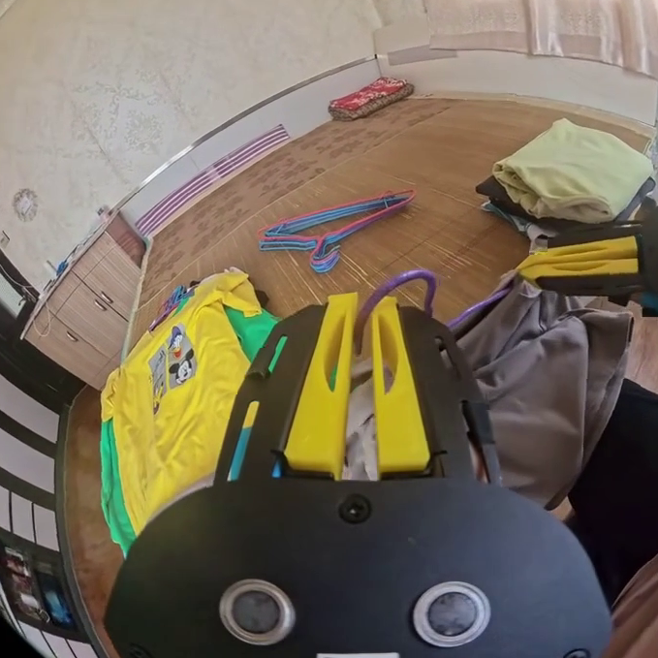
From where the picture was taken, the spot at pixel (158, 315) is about 90.0 cm away.
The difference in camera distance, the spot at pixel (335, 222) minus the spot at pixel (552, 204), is 43.9 cm.
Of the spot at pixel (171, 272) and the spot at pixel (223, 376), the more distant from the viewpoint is the spot at pixel (171, 272).
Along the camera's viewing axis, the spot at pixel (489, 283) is 43.7 cm out.
